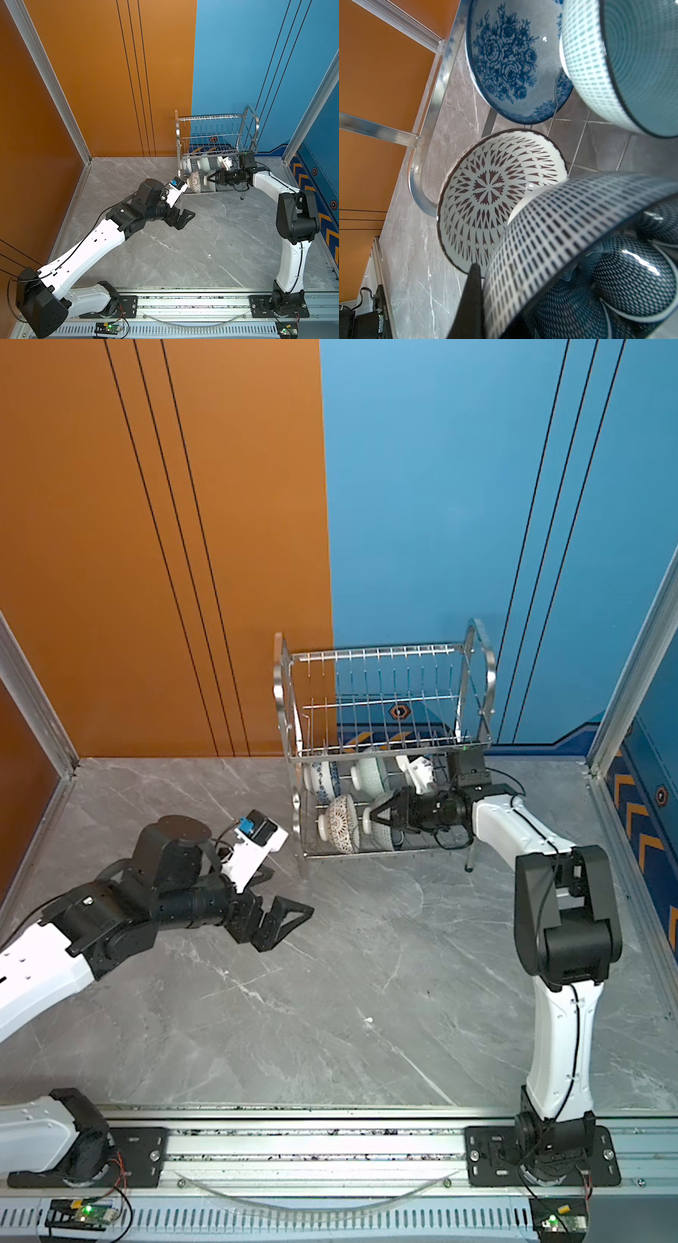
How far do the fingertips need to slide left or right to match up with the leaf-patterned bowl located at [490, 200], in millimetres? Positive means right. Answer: -3
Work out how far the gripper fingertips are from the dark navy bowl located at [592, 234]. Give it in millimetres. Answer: 62
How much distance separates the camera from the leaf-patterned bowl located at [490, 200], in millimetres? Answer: 185
